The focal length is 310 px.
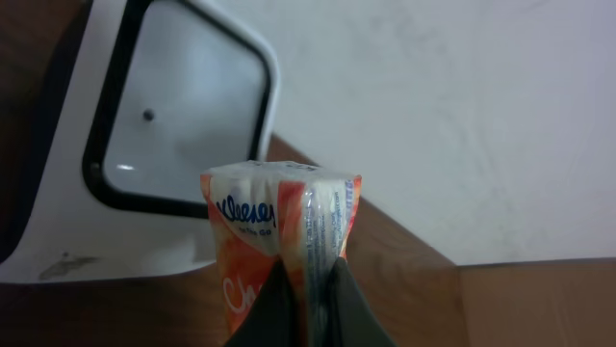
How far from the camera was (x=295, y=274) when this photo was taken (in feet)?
0.261

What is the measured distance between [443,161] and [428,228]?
0.770ft

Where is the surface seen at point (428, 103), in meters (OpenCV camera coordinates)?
(0.096, -0.053, 0.241)

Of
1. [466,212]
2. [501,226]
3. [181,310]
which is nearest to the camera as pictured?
[181,310]

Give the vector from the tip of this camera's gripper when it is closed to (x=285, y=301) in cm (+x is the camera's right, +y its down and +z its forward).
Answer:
(-0.4, -0.6, -2.6)

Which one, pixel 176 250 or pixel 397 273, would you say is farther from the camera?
pixel 397 273

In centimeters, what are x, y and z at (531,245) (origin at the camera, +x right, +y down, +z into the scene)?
(41.7, 13.4, 56.8)

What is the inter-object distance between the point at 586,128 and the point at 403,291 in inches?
12.13

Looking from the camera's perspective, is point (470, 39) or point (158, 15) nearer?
point (158, 15)

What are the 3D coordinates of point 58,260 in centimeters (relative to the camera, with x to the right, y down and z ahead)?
(-8.2, 2.9, 10.3)

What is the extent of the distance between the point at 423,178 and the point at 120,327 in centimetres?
30.9

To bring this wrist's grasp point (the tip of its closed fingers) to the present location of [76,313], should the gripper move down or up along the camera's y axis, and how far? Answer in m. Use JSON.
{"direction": "down", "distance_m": 0.030}

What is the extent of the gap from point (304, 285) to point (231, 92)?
0.094 meters

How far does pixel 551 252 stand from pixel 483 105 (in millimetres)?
536

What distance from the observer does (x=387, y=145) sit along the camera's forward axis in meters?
0.296

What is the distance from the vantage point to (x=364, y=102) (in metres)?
0.244

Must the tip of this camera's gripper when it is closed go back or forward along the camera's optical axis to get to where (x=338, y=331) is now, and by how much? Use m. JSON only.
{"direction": "back", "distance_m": 0.034}

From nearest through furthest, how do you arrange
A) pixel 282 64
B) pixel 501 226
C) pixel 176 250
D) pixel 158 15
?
pixel 158 15 < pixel 176 250 < pixel 282 64 < pixel 501 226

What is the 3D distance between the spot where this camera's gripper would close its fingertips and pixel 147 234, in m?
0.065

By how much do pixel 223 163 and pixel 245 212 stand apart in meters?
0.055

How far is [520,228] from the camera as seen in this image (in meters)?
0.490

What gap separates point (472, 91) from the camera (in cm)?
22.6

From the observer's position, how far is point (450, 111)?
0.247m

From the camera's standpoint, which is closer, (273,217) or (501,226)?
(273,217)

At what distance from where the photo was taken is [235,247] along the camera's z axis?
3.78 inches

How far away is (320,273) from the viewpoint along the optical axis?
0.081 meters

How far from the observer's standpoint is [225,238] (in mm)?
97
